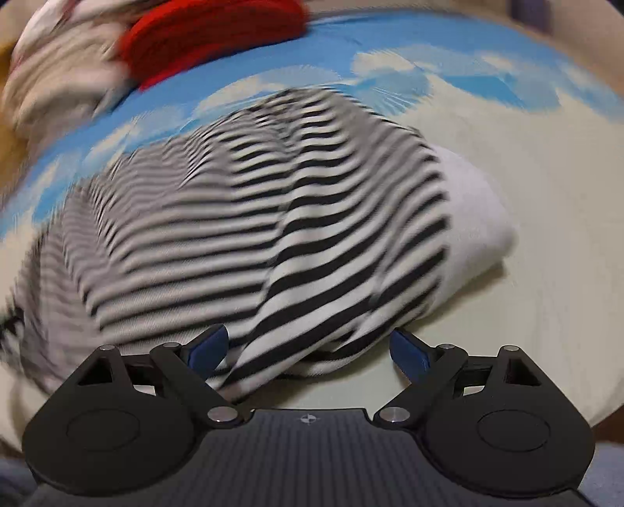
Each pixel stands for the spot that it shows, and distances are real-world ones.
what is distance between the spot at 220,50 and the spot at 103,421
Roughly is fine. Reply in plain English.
I'd say 893 mm.
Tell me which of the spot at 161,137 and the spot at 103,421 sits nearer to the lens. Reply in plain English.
The spot at 103,421 is in front.
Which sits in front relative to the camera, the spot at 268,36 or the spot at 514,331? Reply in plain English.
Looks like the spot at 514,331.
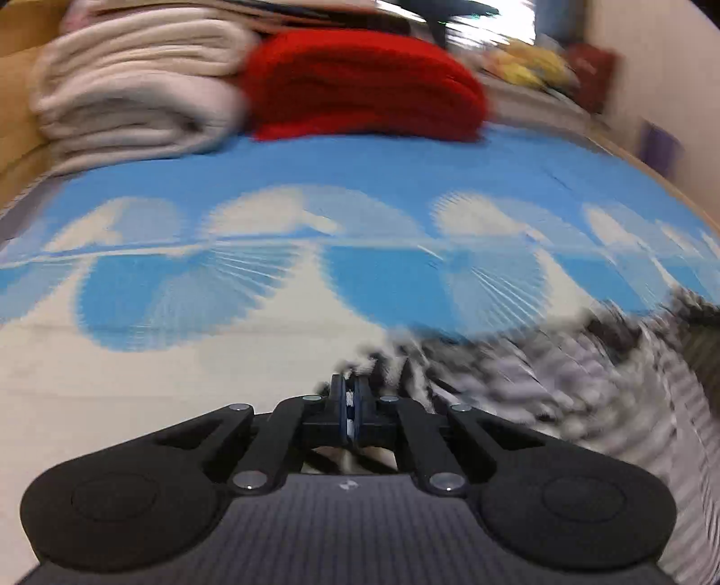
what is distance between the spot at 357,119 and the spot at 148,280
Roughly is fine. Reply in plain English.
I'd say 520 mm.
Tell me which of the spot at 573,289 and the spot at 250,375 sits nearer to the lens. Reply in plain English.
The spot at 250,375 is in front.
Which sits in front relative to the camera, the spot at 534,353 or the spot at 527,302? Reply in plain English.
Looks like the spot at 534,353.
